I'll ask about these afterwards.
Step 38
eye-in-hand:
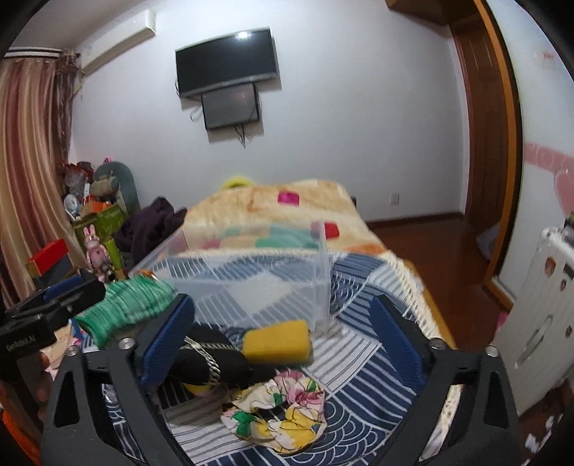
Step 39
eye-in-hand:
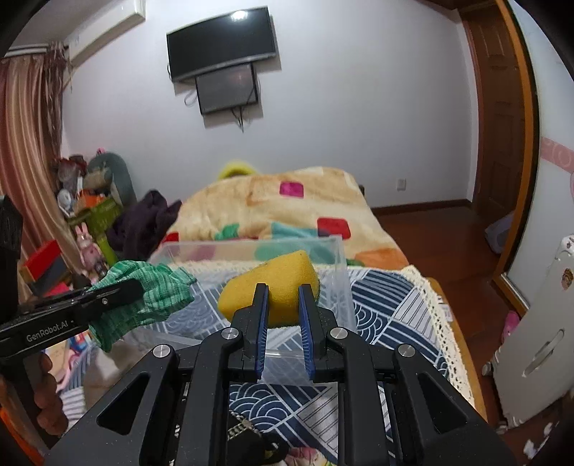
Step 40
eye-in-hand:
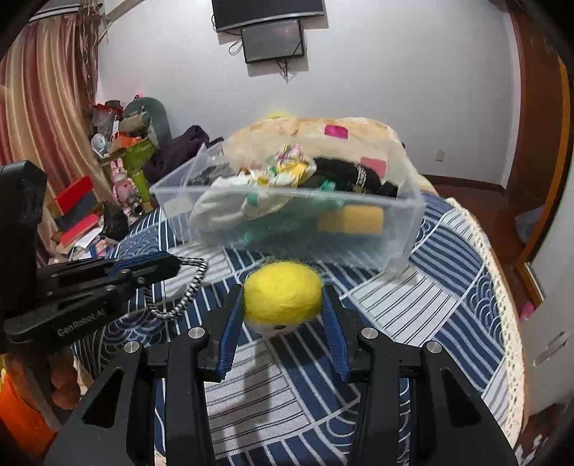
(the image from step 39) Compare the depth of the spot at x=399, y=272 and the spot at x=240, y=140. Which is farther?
spot at x=240, y=140
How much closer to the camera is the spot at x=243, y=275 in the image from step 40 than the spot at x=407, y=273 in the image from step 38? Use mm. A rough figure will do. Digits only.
110
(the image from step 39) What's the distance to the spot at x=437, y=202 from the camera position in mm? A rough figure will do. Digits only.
1630
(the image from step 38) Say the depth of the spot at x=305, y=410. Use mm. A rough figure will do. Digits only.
130
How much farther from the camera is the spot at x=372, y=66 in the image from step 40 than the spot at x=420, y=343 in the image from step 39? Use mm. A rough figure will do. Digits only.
865
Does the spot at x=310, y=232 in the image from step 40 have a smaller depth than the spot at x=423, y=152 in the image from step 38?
yes
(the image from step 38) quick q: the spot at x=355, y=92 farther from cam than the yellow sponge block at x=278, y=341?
yes
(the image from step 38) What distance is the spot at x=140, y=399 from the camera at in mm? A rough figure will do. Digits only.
38
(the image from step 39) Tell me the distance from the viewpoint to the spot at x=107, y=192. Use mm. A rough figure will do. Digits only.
1332
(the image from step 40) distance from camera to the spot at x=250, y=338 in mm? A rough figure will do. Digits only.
147
